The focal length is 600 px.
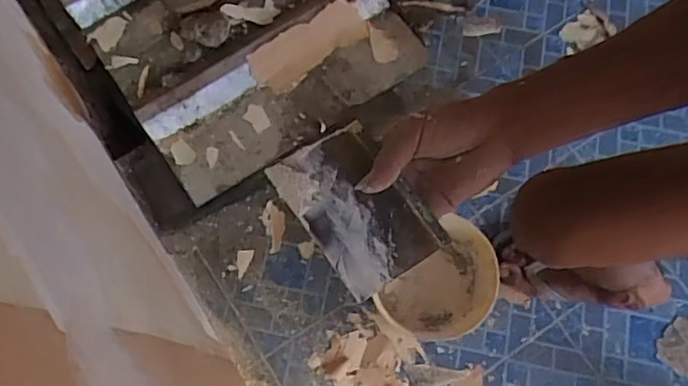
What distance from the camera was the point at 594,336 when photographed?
924 mm

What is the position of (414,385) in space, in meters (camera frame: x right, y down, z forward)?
(0.105, 0.286, 0.887)

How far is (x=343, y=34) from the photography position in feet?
3.440

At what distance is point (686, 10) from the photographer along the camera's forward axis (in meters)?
0.428

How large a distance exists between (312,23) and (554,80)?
2.193 ft

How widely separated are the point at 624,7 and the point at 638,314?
591 millimetres

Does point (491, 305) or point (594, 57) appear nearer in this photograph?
point (594, 57)

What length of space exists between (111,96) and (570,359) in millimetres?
849

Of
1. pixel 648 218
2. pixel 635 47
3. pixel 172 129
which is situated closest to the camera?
pixel 635 47

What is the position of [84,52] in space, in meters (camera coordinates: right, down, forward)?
(-0.450, -0.244, 1.037)

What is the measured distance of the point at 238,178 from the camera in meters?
0.961

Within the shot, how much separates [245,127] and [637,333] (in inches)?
27.72

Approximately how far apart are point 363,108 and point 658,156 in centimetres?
55.6

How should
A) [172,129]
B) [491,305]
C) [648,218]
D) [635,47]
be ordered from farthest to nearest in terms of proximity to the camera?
1. [172,129]
2. [491,305]
3. [648,218]
4. [635,47]

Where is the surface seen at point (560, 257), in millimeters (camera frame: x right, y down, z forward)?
(190, 57, 526)

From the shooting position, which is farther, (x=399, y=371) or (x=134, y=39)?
(x=134, y=39)

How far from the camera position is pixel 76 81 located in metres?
1.025

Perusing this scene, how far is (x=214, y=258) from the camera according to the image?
0.935 meters

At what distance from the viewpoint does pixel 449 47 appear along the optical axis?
1.089 m

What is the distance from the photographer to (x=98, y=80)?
102.3 cm

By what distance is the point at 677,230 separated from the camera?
1.634 feet

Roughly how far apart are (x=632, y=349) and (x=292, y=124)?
0.644 m
